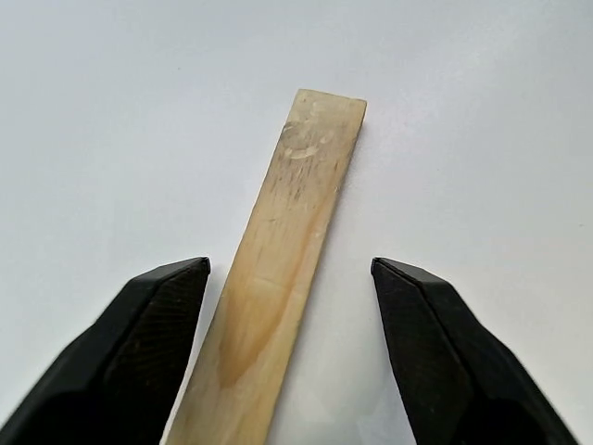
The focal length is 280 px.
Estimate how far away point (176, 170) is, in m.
0.12
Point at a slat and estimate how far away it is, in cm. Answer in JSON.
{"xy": [233, 388], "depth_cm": 8.2}
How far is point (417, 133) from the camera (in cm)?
12.4
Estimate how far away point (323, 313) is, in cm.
10.3
